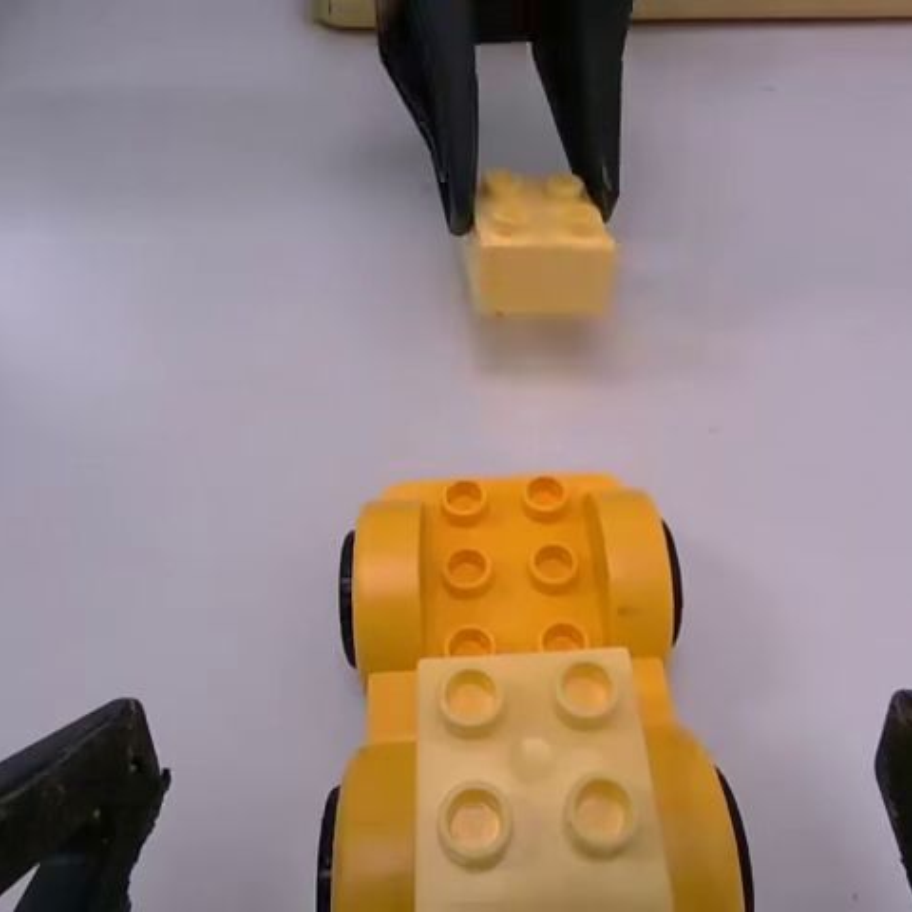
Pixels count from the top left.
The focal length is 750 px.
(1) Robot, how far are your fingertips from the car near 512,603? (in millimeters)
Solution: 43
